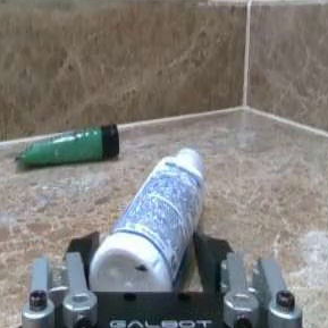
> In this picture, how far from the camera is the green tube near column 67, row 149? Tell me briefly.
I'd estimate 361 millimetres.
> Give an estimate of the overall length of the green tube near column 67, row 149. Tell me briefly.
Somewhere around 98 millimetres.
